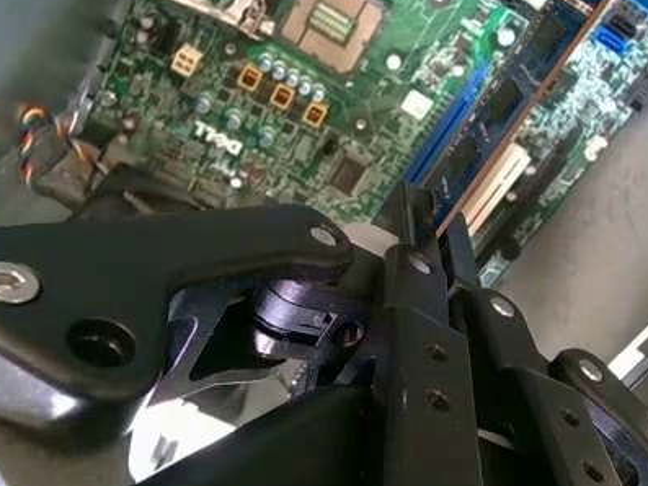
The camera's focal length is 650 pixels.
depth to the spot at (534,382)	9.2 centimetres
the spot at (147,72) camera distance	33.8 centimetres
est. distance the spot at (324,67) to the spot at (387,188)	7.5 centimetres
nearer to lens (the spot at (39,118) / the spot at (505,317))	The spot at (505,317)
